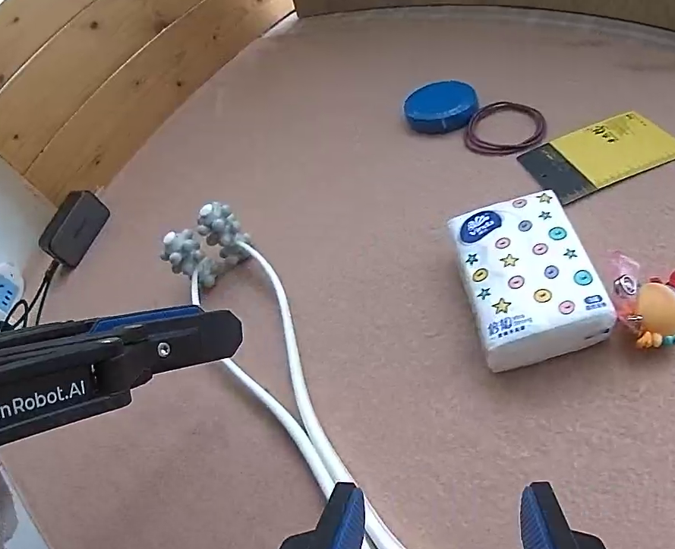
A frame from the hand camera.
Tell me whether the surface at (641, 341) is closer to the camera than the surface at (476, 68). Yes
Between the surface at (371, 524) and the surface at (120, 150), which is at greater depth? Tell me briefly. Probably the surface at (120, 150).
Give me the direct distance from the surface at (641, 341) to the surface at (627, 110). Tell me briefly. Roughly 0.18 m.
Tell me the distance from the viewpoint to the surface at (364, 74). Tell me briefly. Depth: 0.38 m.
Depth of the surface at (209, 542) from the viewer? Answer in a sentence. The surface at (209, 542) sits about 0.20 m away.
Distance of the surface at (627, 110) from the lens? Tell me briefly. Looks like 0.25 m.
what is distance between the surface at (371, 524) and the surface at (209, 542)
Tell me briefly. 0.09 m or so.
